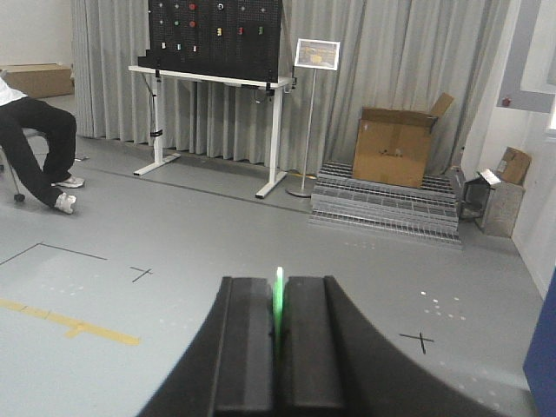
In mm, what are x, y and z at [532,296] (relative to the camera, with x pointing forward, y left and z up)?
(2181, -1291, -510)

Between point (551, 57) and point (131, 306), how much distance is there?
88.83 inches

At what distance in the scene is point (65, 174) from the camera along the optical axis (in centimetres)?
302.3

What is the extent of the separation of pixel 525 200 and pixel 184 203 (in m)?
2.21

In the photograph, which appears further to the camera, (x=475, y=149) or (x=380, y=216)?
(x=475, y=149)

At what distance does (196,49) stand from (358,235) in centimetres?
168.0

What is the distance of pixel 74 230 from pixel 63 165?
74.1 centimetres

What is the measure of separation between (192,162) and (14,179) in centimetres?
142.7

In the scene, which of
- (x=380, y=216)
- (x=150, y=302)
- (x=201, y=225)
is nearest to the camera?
(x=150, y=302)

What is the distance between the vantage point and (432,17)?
3.13 meters

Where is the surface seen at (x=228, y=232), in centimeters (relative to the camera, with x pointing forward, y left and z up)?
(258.5, 28.6, -22.3)

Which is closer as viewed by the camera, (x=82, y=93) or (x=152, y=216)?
(x=152, y=216)

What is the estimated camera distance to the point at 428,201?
9.687 feet

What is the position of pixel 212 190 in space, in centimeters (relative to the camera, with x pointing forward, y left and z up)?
(321.6, 47.9, 3.5)

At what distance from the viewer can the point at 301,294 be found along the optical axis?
112 mm

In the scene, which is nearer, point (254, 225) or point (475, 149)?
point (254, 225)

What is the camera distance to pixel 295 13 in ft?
10.97

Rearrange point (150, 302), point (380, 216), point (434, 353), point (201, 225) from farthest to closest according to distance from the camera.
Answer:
point (380, 216) → point (201, 225) → point (150, 302) → point (434, 353)

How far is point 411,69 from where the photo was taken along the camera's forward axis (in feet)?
10.88

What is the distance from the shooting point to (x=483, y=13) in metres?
3.02

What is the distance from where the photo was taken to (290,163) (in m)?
3.77

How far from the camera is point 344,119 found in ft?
11.77

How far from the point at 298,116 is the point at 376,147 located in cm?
87.6
